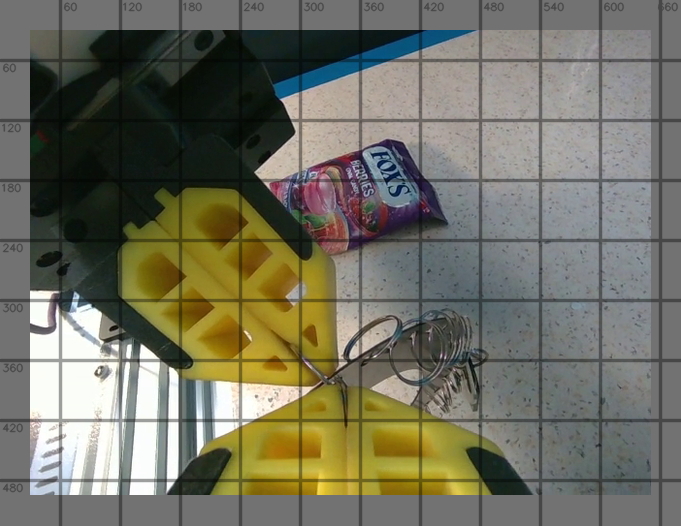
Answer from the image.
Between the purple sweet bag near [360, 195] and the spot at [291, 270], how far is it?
It's about 11 in.
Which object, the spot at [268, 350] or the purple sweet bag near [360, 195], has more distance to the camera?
The purple sweet bag near [360, 195] sits farther back.
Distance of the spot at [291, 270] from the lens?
Depth: 4 in.
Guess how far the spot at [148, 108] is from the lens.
It's 4 in away.
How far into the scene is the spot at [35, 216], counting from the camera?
It's about 4 in away.
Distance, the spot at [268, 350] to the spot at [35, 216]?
approx 3 in
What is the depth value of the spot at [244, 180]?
Estimated at 4 in.
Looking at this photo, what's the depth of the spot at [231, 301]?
It's about 4 in away.
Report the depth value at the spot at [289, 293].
Depth: 4 in.
